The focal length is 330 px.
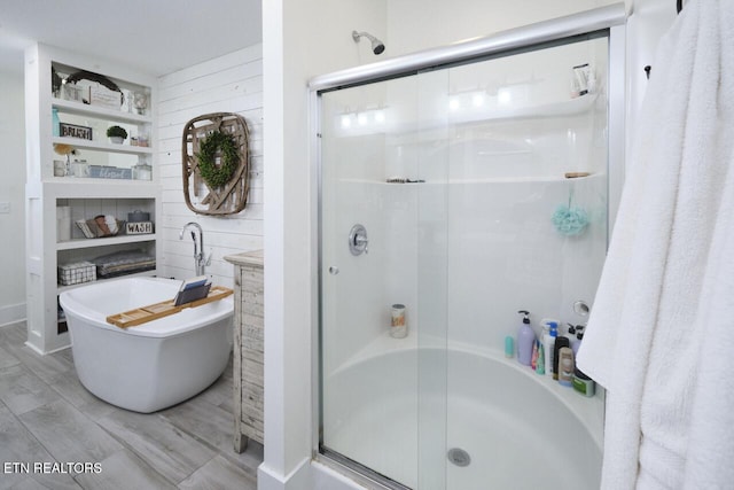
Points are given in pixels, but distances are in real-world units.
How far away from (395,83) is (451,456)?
67.8 inches

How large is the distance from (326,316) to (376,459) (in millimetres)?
659

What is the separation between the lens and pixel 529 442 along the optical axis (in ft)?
5.30

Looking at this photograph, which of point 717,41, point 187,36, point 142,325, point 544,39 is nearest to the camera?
point 717,41

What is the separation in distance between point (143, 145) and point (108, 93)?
1.67 ft

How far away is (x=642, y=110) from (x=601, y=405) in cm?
114

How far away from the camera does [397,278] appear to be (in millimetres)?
2051

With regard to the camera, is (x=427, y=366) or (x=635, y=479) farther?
(x=427, y=366)

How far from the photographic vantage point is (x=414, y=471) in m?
1.41

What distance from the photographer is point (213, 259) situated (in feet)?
10.1

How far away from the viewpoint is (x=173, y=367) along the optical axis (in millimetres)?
1988

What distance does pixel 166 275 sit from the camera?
11.6ft

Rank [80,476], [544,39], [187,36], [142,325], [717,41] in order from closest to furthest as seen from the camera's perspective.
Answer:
[717,41] → [544,39] → [80,476] → [142,325] → [187,36]

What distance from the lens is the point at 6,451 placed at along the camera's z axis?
1663 millimetres

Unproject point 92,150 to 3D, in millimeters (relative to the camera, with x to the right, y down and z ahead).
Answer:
(-2820, -965, 3412)

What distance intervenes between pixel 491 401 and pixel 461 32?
82.2 inches

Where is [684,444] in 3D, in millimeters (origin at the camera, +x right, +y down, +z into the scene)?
(484, 305, 508)

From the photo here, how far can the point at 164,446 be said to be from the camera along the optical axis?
171cm

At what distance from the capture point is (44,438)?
1.76 meters

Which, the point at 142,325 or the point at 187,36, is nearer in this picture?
the point at 142,325

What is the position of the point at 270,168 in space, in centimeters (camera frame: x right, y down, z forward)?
(-38, -30, 131)

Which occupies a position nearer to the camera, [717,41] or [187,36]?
[717,41]

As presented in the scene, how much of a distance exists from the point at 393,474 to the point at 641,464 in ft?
3.53
